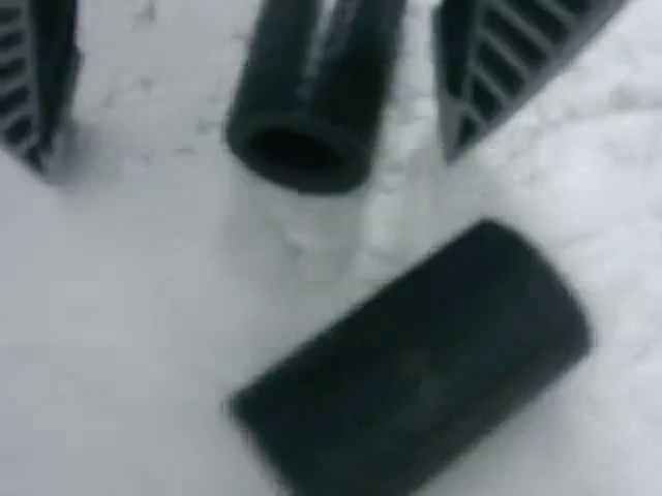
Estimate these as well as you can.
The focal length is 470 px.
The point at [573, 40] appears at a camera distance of 60 millimeters.
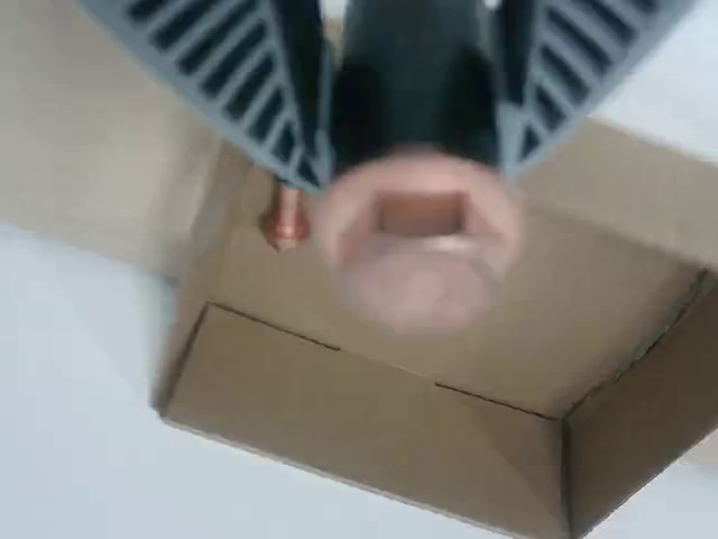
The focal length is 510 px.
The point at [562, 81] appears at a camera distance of 97 millimeters.
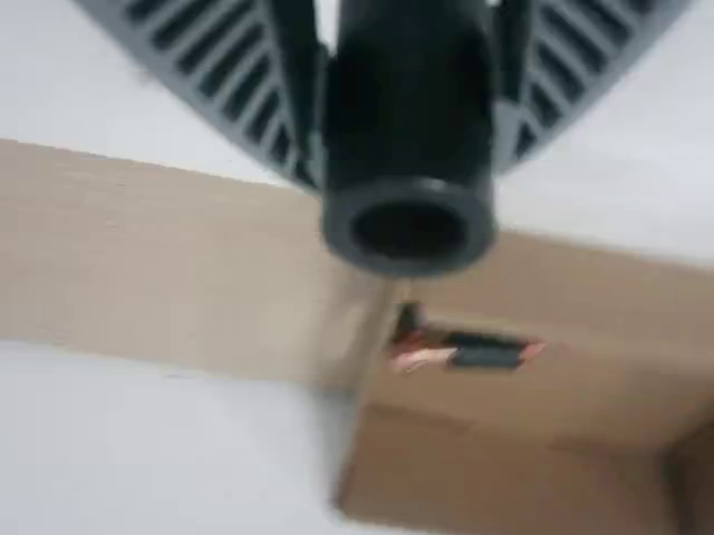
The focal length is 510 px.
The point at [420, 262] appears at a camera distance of 123 millimeters.
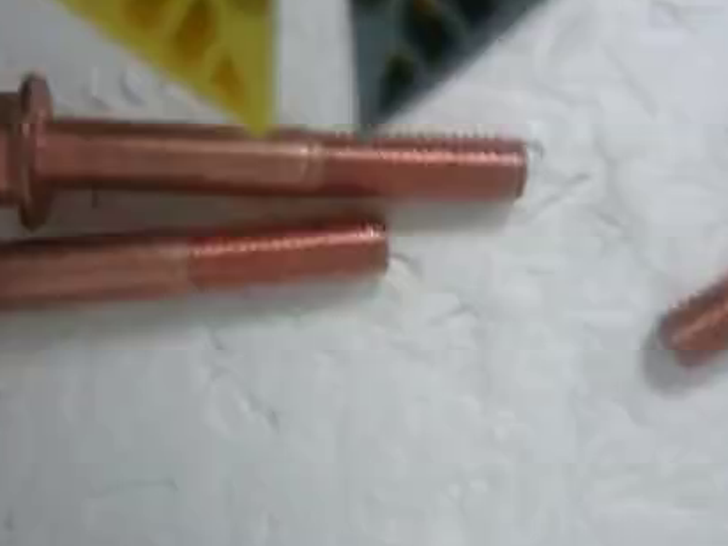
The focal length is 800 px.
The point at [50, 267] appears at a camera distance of 208 millimeters.
